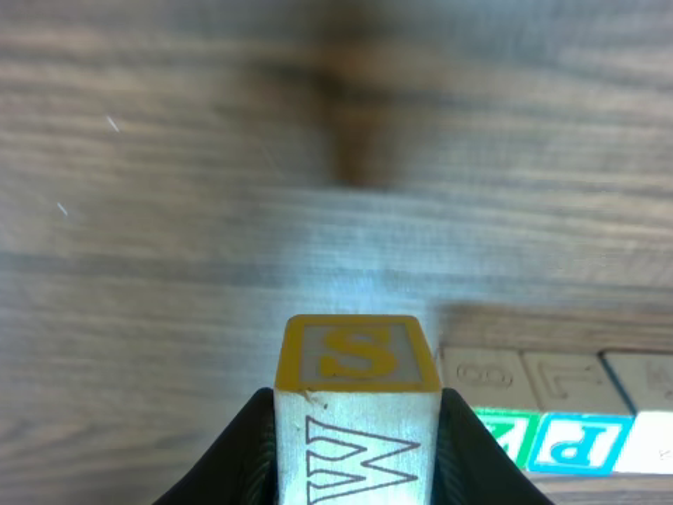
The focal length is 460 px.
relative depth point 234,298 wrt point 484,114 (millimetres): 40
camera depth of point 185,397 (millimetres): 196
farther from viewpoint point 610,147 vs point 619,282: point 619,282
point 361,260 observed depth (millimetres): 155
